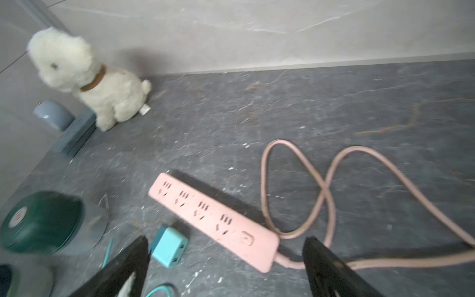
The Euclidean distance from the gripper fingertips to the pink power strip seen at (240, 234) is 14.5 centimeters.
You point straight at the teal charger after moving 9.1 centimeters to the left and 14.3 centimeters down.
